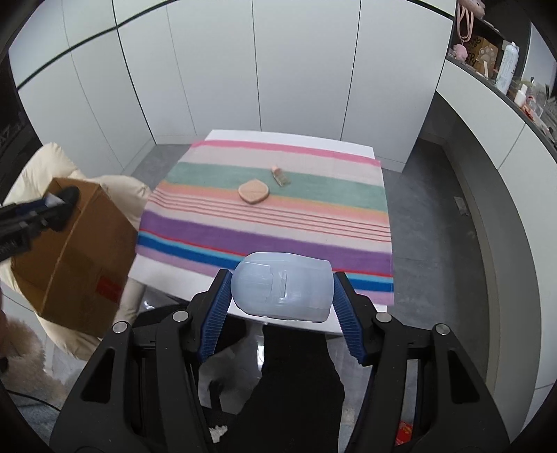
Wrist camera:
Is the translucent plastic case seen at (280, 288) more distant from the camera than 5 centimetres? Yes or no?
Yes
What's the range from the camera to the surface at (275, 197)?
50.1 centimetres
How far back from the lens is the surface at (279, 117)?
111.0 centimetres
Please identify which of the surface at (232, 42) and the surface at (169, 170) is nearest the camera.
The surface at (232, 42)
